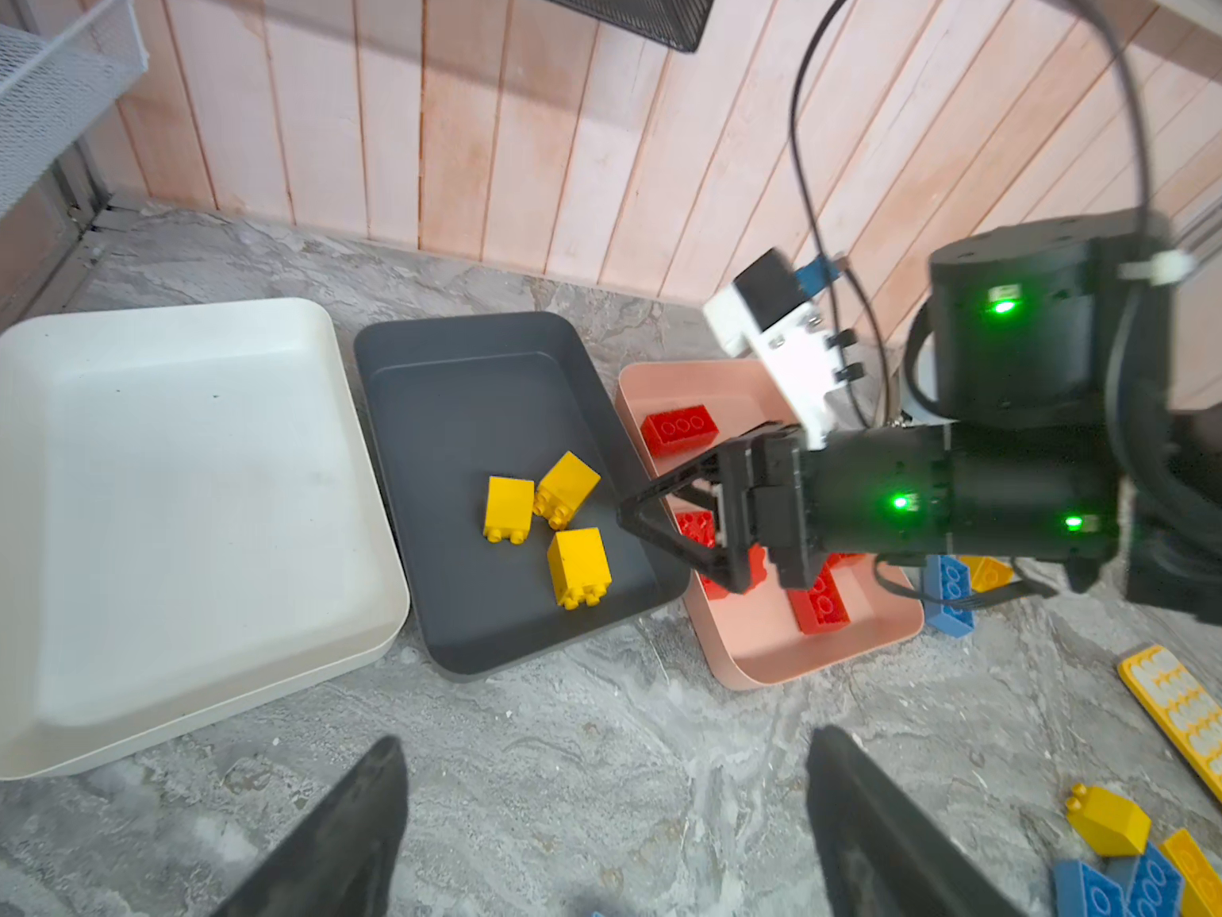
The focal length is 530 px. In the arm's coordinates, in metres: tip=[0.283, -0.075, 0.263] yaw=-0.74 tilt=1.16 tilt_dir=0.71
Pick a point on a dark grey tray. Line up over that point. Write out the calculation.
Dark grey tray: pixel (482, 389)
Where the gripper would land: (475, 869)
Offset right in the image ≈ -0.040 m
Offset up in the image ≈ 0.315 m
Image right, in the arm's axes = (cos(yaw), sin(yaw)) = (cos(-0.74), sin(-0.74)) = (0.738, -0.674)
Image up, in the arm's axes = (-sin(yaw), cos(yaw)) = (0.674, 0.738)
Move = offset right · image right + offset up · image up = -0.040 · (0.738, -0.674) + 0.315 · (0.674, 0.738) = (0.183, 0.259) m
Target = tip + move = (0.283, -0.075) + (0.183, 0.259) = (0.466, 0.184) m
Length of the move = √(0.183² + 0.259²) = 0.317 m
Lined up before the move (within 0.02 m)? 0.317 ≥ 0.02, so no
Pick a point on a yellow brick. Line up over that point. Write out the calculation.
Yellow brick: pixel (567, 485)
Where the gripper would land: (475, 869)
Offset right in the image ≈ 0.032 m
Offset up in the image ≈ 0.211 m
Image right, in the arm's axes = (cos(yaw), sin(yaw)) = (cos(-0.74), sin(-0.74)) = (0.738, -0.674)
Image up, in the arm's axes = (-sin(yaw), cos(yaw)) = (0.674, 0.738)
Move = offset right · image right + offset up · image up = 0.032 · (0.738, -0.674) + 0.211 · (0.674, 0.738) = (0.166, 0.134) m
Target = tip + move = (0.283, -0.075) + (0.166, 0.134) = (0.449, 0.059) m
Length of the move = √(0.166² + 0.134²) = 0.213 m
Lined up before the move (within 0.02 m)? 0.213 ≥ 0.02, so no
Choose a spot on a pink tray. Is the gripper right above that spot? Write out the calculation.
Pink tray: pixel (758, 650)
Where the gripper would land: (475, 869)
Offset right in the image ≈ 0.190 m
Offset up in the image ≈ 0.125 m
Image right, in the arm's axes = (cos(yaw), sin(yaw)) = (cos(-0.74), sin(-0.74)) = (0.738, -0.674)
Image up, in the arm's axes = (-sin(yaw), cos(yaw)) = (0.674, 0.738)
Move = offset right · image right + offset up · image up = 0.190 · (0.738, -0.674) + 0.125 · (0.674, 0.738) = (0.224, -0.036) m
Target = tip + move = (0.283, -0.075) + (0.224, -0.036) = (0.507, -0.111) m
Length of the move = √(0.224² + (-0.036)²) = 0.227 m
Lined up (within 0.02 m)? 0.227 ≥ 0.02, so no
